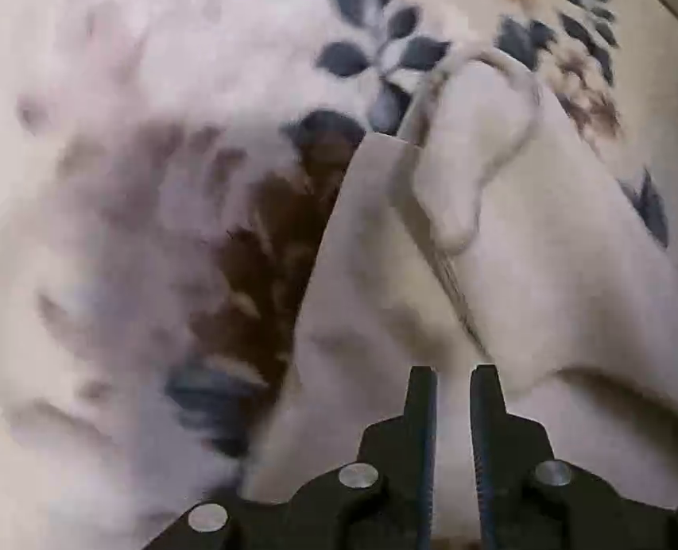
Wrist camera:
what is distance between pixel column 662, row 154 and pixel column 298, row 278
(in mm) No need to be exact. Digits only.
Answer: 288
what is distance between pixel column 520, row 168 and pixel column 157, row 453
(in mm) No need to be exact. Digits only.
Answer: 203
what is distance between pixel column 257, row 264 and pixel column 506, row 32
(in mm) No need to be exact. Digits only.
Answer: 196
Tell me how far into the scene pixel column 257, row 264 sits, measured from the camera. (in mm) No need to be exact. Digits only.
Answer: 198
depth of pixel column 662, row 154 relative to pixel column 537, row 143, how much more
(in mm) No need to be exact. Digits only.
Answer: 83
which is nearer, pixel column 506, row 32 or pixel column 157, row 453
Answer: pixel column 157, row 453
